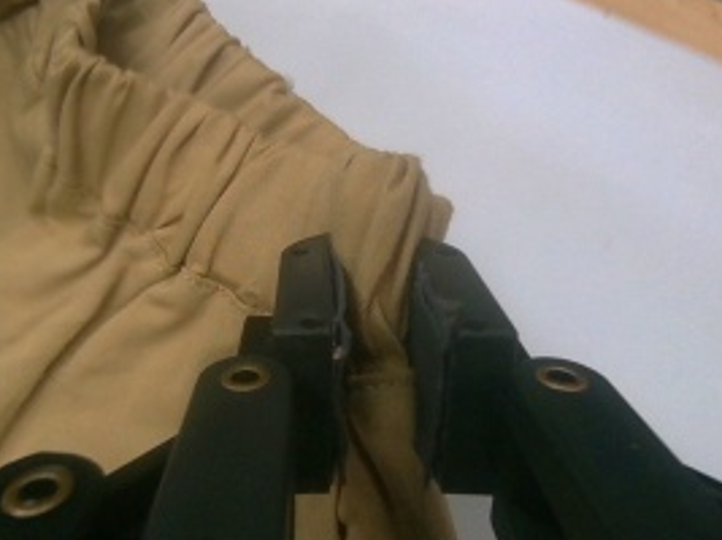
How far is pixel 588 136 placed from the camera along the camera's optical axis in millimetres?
300

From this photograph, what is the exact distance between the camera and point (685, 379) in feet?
0.735

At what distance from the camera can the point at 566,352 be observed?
229 mm

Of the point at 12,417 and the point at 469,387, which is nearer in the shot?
the point at 469,387

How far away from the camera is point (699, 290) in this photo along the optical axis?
0.810 feet

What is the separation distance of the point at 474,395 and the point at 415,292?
0.023 metres

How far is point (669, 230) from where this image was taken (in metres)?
0.265

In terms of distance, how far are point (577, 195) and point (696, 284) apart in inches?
2.40

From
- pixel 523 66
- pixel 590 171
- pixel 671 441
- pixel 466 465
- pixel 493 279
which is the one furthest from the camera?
pixel 523 66

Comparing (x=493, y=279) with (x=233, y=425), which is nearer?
(x=233, y=425)

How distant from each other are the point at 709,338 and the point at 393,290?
0.179 meters

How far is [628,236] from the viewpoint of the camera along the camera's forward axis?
26.3 centimetres

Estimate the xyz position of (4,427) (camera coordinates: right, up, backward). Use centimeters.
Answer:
(-10.4, -4.6, -16.3)

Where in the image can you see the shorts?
(9, 268)

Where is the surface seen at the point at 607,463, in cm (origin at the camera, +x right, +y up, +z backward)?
(2.4, -1.9, -6.0)

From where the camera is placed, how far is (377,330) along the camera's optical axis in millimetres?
102

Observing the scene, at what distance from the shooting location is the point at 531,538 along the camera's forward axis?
0.226ft

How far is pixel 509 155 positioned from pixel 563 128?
36 mm
